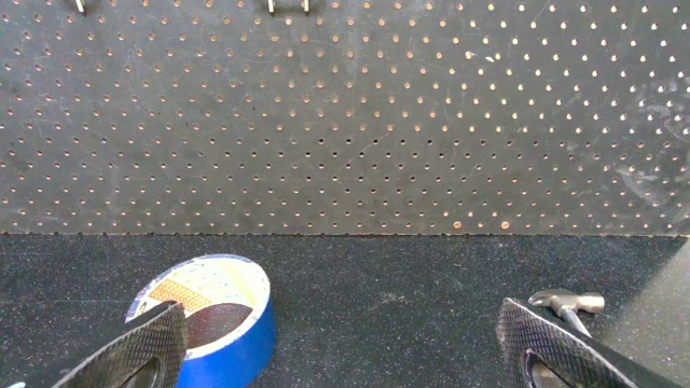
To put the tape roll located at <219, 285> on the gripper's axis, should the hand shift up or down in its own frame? Down.
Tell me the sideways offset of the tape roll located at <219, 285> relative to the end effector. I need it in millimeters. 102 mm to the left.
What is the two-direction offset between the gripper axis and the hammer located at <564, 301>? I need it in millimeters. 169 mm to the right / 126 mm down.
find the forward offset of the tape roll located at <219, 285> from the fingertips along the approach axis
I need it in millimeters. About 140 mm.
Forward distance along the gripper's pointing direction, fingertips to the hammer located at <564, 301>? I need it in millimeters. About 131 mm.
